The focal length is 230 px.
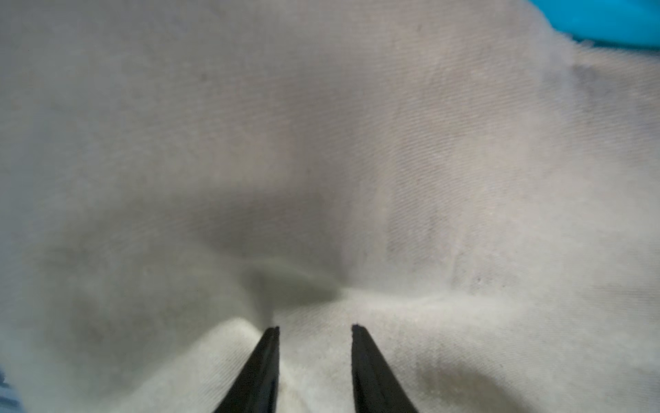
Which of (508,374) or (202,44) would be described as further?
(508,374)

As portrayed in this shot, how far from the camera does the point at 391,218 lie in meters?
0.100

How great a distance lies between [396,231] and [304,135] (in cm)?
5.5

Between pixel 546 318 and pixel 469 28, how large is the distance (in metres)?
0.129

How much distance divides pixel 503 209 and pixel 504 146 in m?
0.025

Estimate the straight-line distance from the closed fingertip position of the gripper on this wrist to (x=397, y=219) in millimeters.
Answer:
56

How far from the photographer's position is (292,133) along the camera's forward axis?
95 millimetres

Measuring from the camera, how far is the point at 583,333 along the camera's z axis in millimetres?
112

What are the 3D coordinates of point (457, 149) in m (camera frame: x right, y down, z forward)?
(0.056, -0.022, 0.094)

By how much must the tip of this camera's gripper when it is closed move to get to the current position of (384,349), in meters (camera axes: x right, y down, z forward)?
(0.032, 0.017, 0.022)

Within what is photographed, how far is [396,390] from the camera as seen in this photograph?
2.48 inches

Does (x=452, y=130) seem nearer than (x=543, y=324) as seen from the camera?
Yes

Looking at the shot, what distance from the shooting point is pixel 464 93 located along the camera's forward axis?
90mm

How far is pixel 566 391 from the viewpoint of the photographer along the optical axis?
0.386 ft

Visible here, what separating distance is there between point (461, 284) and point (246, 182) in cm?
10.7

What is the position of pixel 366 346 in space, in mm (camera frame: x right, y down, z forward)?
(16, 45, 80)

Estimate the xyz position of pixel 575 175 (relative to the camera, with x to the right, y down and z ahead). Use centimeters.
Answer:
(10.6, -1.2, 9.5)

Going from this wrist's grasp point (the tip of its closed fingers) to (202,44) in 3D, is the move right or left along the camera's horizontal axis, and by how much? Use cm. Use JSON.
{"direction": "left", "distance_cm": 4.4}

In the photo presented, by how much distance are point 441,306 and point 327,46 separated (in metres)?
0.122

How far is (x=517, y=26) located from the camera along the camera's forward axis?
0.283ft

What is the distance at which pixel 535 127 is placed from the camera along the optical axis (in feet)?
0.302

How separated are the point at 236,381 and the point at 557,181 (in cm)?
13.9

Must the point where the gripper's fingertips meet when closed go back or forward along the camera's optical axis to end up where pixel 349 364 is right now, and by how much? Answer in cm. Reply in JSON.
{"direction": "forward", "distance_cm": 2.2}

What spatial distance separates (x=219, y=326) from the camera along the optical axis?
11.2 centimetres
